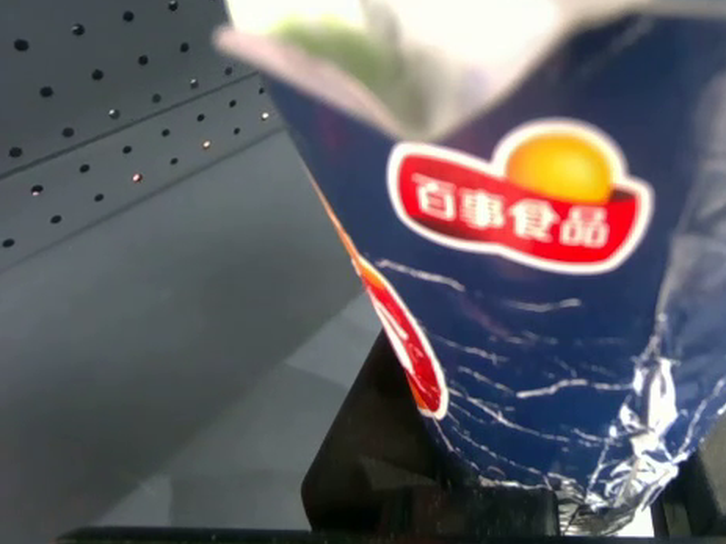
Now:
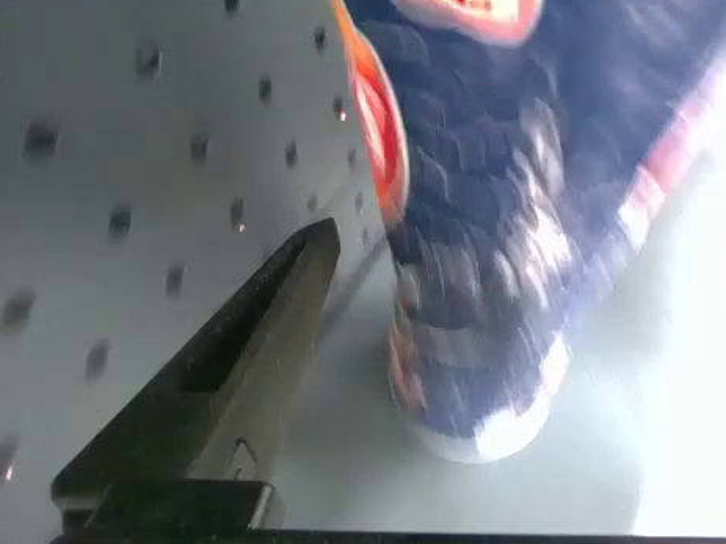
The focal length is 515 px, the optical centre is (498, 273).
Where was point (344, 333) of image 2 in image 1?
[259, 153]
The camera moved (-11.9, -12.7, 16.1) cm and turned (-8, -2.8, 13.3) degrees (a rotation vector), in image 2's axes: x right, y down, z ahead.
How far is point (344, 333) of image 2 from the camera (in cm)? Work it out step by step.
In image 1: (259, 153)
Lens distortion: small
Corrected for the turn = (259, 153) rotated by (8, 2.8, -13.3) degrees = (251, 136)
Parallax in y = 136 − 333 = -197 px
Pixels from centre = 136 − 273 = -137 px
Depth = (focal length × move down − pixels from centre × move ahead) / parallax = (515 × (-12.7) − (-137) × 16.1) / (-197) = (-6540.5 − (-2205.7)) / (-197) = -4334.8 / (-197) = 22.0 cm
